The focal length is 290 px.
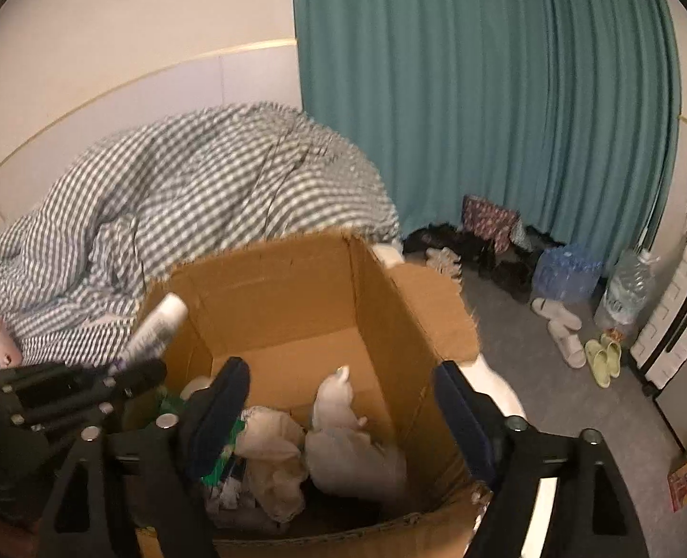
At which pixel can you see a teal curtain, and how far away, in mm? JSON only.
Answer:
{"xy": [486, 108], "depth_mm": 1317}

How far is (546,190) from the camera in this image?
1628mm

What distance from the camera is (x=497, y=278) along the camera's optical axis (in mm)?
1400

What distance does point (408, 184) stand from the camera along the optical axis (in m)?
1.532

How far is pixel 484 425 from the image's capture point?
72 mm

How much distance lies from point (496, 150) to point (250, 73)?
4.662 feet

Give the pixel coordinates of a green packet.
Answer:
(222, 459)

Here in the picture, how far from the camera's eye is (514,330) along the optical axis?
1127mm

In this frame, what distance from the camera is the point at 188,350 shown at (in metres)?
0.307

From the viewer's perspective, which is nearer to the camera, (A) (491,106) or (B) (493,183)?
(A) (491,106)

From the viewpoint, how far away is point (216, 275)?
0.309 meters

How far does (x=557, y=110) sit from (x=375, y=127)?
4.150ft

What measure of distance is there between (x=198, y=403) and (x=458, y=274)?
149.5cm

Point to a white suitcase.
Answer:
(676,326)

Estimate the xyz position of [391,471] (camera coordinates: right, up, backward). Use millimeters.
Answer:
(43, -170, -217)

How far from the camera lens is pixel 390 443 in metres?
0.255

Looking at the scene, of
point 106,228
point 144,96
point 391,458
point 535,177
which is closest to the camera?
point 391,458

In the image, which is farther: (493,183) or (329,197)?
(493,183)

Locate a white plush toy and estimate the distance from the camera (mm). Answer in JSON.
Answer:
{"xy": [343, 440], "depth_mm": 214}

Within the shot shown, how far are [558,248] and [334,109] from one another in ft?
4.429

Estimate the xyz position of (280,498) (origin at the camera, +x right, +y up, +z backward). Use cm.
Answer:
(-5.0, -17.3, -18.0)
